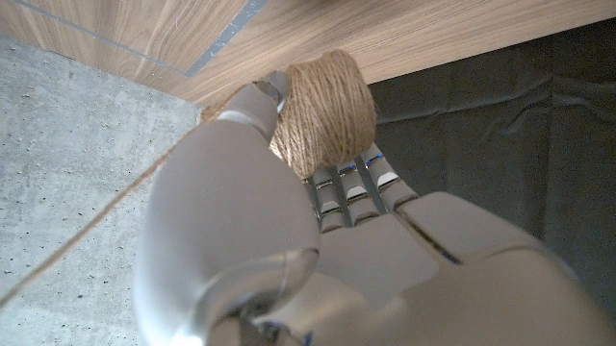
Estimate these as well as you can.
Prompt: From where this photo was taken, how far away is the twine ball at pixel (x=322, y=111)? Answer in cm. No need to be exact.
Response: Estimated at 12 cm.

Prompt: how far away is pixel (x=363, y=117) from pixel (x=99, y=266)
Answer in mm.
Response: Approximately 858 mm.

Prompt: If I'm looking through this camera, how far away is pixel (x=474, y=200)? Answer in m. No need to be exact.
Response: The depth is 0.29 m.

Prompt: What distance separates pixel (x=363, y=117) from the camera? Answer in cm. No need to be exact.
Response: Roughly 12 cm.

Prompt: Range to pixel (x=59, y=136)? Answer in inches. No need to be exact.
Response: Its depth is about 22 in.

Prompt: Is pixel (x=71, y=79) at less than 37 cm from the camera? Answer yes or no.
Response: no

